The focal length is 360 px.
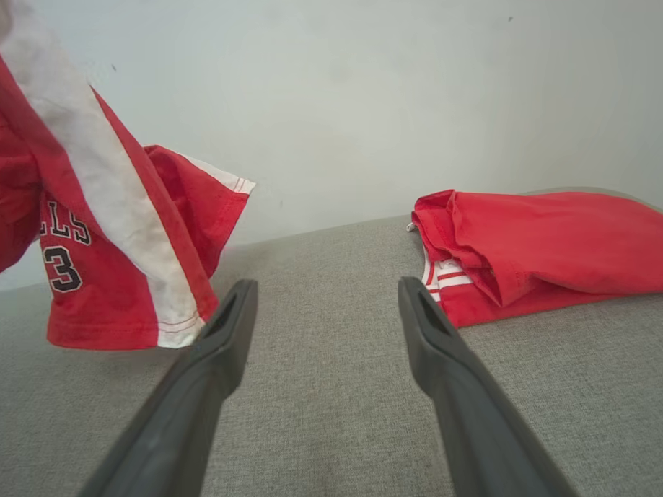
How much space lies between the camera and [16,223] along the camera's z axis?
19.8 centimetres

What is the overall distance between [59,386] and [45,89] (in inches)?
8.23

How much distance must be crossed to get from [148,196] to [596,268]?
28.6 cm

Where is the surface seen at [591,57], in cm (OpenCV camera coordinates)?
(36.6, -26.9, 48.0)

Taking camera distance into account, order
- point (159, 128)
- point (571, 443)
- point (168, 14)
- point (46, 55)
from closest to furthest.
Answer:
point (571, 443) → point (46, 55) → point (168, 14) → point (159, 128)

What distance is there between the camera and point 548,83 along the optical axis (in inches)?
19.63

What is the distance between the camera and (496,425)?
6.4 centimetres

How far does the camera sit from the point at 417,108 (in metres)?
0.518

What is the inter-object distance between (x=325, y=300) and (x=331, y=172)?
0.313m

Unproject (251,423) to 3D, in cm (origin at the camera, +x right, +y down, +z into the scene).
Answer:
(-4.7, 10.2, 20.8)

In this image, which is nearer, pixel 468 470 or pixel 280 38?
pixel 468 470

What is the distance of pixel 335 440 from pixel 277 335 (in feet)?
0.314

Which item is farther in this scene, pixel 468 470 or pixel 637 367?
pixel 637 367

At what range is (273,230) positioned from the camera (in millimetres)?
607

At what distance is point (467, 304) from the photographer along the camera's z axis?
240mm

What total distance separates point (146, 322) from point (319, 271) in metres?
0.155

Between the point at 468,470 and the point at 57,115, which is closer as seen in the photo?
the point at 468,470

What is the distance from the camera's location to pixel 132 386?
249 mm

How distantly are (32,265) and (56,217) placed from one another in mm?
555

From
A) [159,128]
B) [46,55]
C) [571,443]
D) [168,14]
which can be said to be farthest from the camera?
[159,128]

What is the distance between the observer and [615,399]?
0.585 feet

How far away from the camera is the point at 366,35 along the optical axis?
0.478 meters

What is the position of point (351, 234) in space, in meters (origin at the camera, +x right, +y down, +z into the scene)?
(0.023, -0.016, 0.407)
